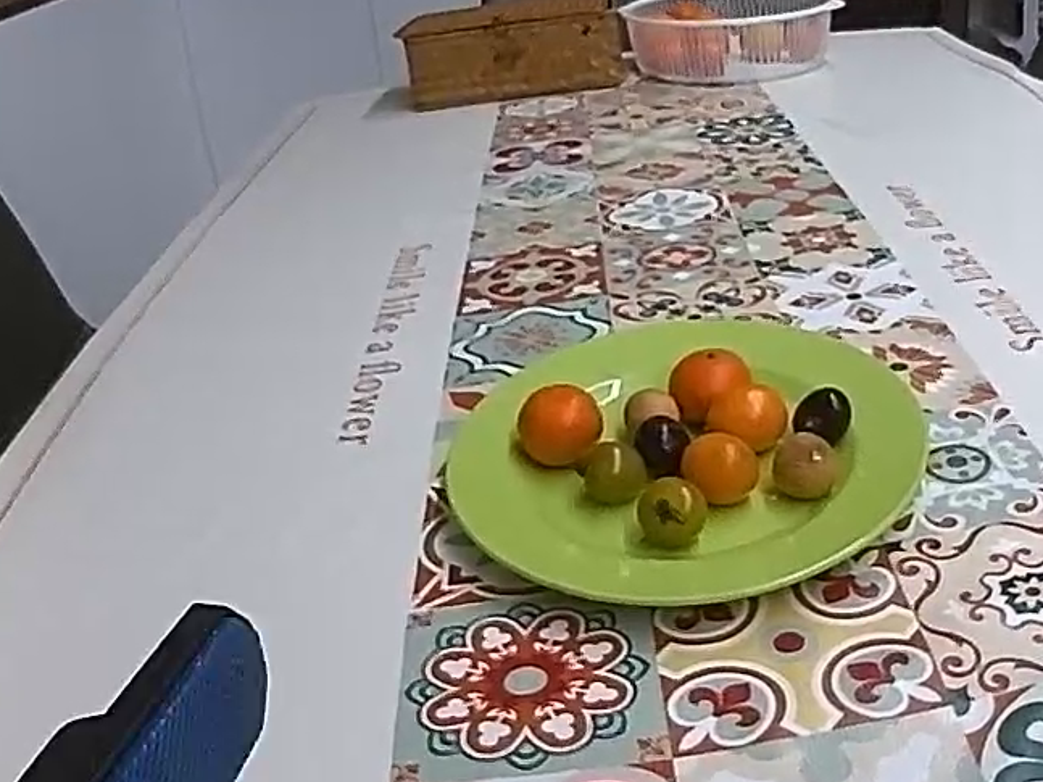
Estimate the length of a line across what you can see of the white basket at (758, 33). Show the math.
Physical size ≈ 23.3 cm
Edge pixels: (631, 40), (829, 27)
Apparent size = √((829 - 631)² + (40 - 27)²) = 198 px
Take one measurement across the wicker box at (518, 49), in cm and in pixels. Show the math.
Physical size ≈ 25.2 cm
Edge pixels: (409, 62), (620, 37)
Apparent size = √((620 - 409)² + (62 - 37)²) = 212 px
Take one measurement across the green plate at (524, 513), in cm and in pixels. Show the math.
Physical size ≈ 21.7 cm
Edge pixels: (447, 463), (924, 463)
Apparent size = 924 - 447 = 477 px
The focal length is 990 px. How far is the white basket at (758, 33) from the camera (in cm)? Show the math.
Distance from the camera = focal length · physical size / apparent size = 990 · 23.3 / 198 = 116.5 cm
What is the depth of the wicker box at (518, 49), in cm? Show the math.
Distance from the camera = focal length · physical size / apparent size = 990 · 25.2 / 212 = 117.7 cm
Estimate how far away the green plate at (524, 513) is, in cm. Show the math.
Distance from the camera = focal length · physical size / apparent size = 990 · 21.7 / 477 = 45.0 cm
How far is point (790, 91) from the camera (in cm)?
105.7
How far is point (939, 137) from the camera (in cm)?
87.4
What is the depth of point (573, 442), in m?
0.45
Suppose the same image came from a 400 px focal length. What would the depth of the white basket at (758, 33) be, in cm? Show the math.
Distance from the camera = focal length · physical size / apparent size = 400 · 23.3 / 198 = 47.1 cm
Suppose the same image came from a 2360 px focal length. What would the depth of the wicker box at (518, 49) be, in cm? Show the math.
Distance from the camera = focal length · physical size / apparent size = 2360 · 25.2 / 212 = 280.5 cm
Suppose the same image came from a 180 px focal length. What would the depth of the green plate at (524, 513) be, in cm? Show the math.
Distance from the camera = focal length · physical size / apparent size = 180 · 21.7 / 477 = 8.2 cm
